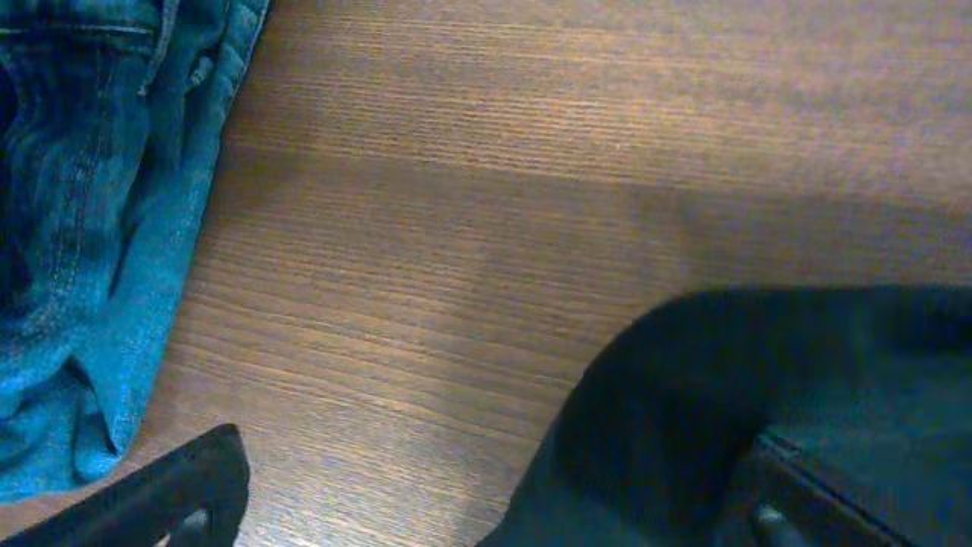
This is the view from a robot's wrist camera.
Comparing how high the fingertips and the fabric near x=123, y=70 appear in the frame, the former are lower.
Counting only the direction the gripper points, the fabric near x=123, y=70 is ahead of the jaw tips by 137 millimeters.
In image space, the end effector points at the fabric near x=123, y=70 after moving up.
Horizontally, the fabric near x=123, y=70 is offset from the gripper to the left.
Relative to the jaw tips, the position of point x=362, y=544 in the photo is lower.
